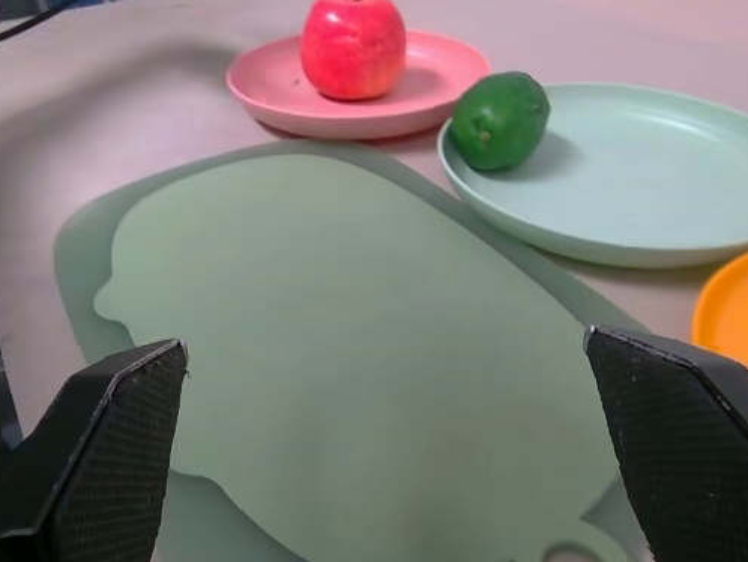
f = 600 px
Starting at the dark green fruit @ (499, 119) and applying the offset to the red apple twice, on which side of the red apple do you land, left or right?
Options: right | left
left

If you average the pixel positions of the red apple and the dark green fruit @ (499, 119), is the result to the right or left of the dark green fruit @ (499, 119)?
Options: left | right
left

